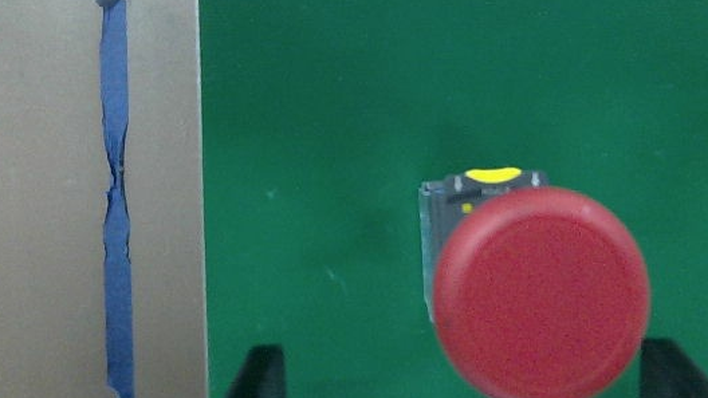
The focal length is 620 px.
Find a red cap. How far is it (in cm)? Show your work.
Position in the image: (541, 298)
Edges: (432, 298), (649, 298)
Apparent size = 649 - 432 = 217 px
True size ≈ 5.0 cm
Distance = focal length × true size / apparent size = 620 × 5.0 / 217 = 14.3 cm
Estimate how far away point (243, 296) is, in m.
0.172
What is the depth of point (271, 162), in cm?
17.3
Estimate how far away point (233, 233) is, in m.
0.172
